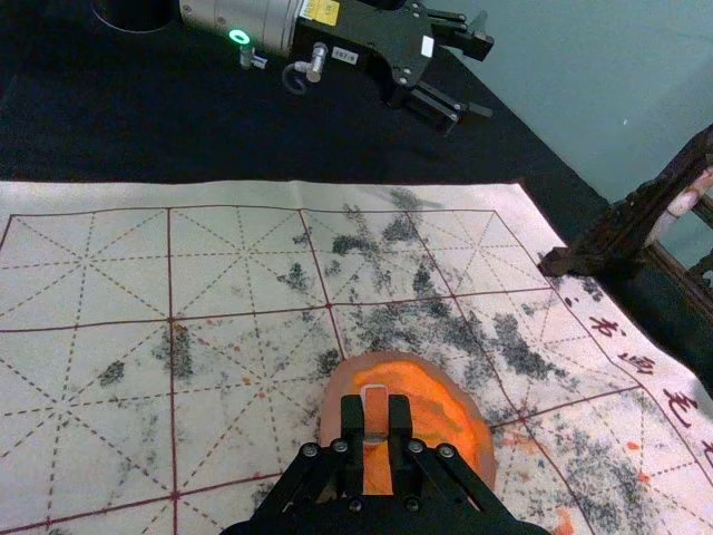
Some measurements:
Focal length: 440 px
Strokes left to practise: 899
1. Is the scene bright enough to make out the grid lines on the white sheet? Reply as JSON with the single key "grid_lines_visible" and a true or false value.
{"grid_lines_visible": true}
2. Am I right that the spot @ <432, 412> is closer to the camera than the gridded mat @ <110, 446>, or not? Answer yes or no.
no
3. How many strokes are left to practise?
There are 899 strokes left to practise.
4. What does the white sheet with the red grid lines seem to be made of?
It seems to be made of cloth or felt-like fabric.
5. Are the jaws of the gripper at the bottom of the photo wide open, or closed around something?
The jaws are closed around something.
